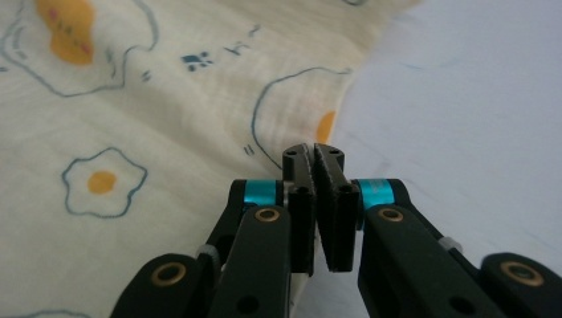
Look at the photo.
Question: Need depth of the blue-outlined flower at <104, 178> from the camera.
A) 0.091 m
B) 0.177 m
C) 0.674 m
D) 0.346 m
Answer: A

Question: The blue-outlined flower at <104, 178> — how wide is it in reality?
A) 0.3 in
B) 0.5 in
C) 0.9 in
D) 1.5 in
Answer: C

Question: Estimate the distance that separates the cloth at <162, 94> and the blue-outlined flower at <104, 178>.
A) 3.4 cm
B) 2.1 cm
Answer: A

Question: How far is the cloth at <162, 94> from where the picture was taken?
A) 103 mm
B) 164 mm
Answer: A

